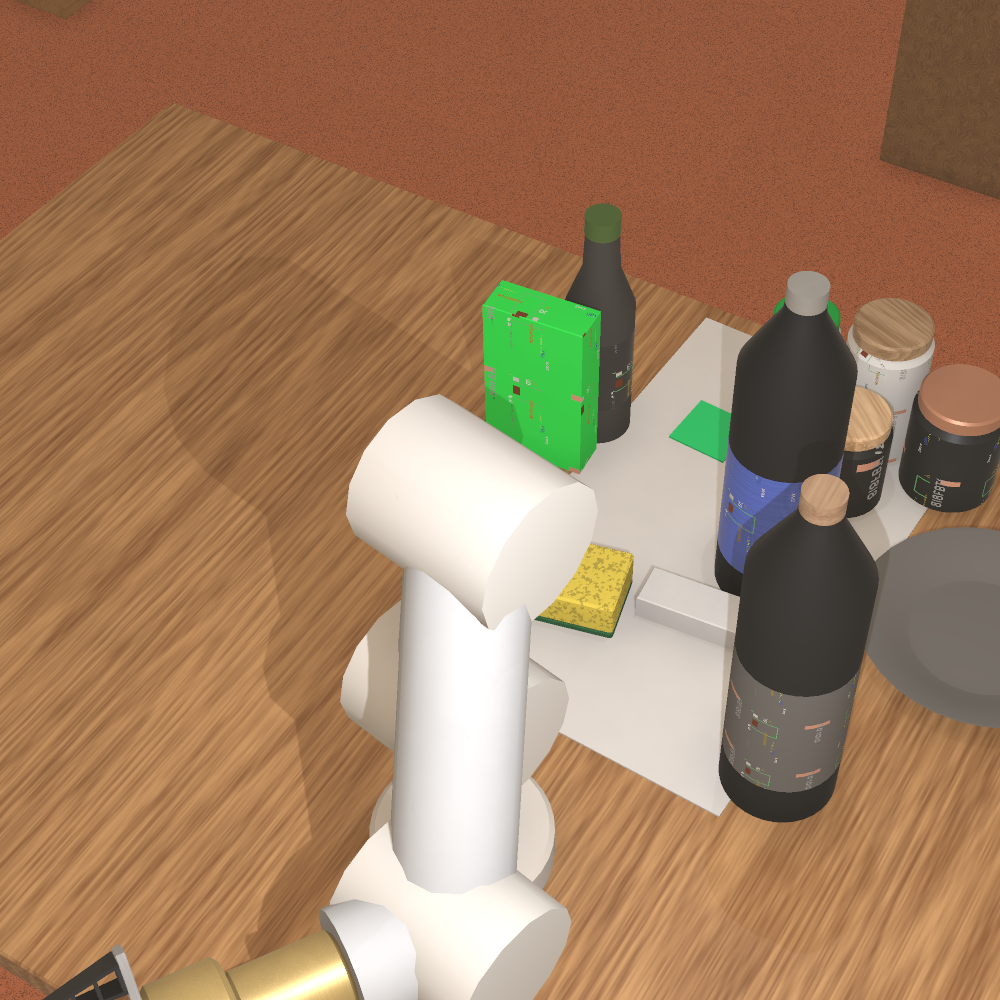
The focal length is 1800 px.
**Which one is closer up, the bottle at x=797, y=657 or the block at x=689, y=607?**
bottle

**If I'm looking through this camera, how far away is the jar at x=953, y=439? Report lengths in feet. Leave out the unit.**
4.8

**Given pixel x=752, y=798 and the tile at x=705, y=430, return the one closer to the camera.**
pixel x=752, y=798

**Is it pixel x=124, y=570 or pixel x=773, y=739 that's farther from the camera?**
pixel x=124, y=570

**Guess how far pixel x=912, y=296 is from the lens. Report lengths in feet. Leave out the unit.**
10.1

